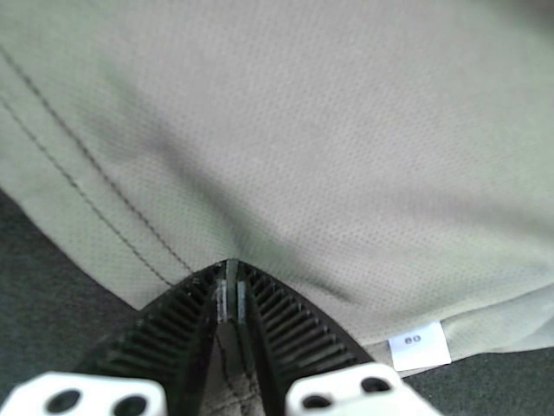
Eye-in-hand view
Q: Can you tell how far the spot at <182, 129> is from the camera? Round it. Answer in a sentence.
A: The depth is 0.14 meters.
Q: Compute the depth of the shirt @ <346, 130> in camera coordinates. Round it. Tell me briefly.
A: Maybe 0.15 meters.
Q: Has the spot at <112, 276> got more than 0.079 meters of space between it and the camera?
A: yes
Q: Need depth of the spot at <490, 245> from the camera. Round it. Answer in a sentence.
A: I'd estimate 0.17 meters.
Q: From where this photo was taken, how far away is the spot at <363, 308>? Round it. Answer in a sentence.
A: I'd estimate 0.16 meters.
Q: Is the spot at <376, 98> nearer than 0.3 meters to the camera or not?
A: yes
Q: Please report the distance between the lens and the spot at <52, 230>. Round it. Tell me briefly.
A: Looks like 0.14 meters.
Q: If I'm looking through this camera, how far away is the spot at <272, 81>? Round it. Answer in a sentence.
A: Its depth is about 0.14 meters.
